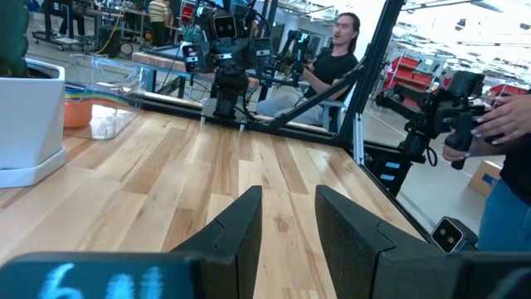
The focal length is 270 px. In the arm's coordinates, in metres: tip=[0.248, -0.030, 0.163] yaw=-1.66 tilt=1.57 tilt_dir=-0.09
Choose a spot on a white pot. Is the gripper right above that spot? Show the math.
White pot: pixel (31, 100)
Spot straight below the gripper: below the image
Offset right in the image ≈ -0.278 m
Offset up in the image ≈ 0.212 m
Image right, in the arm's axes = (cos(yaw), sin(yaw)) = (cos(-1.66), sin(-1.66)) = (-0.089, -0.996)
Image up, in the arm's axes = (-sin(yaw), cos(yaw)) = (0.996, -0.089)
Move = offset right × image right + offset up × image up = -0.278 × (-0.089, -0.996) + 0.212 × (0.996, -0.089) = (0.236, 0.258) m
Goal = tip + move = (0.248, -0.030) + (0.236, 0.258) = (0.484, 0.228) m
Length of the move = √(0.236² + 0.258²) = 0.350 m
Lined up (within 0.02 m)? 0.350 ≥ 0.02, so no
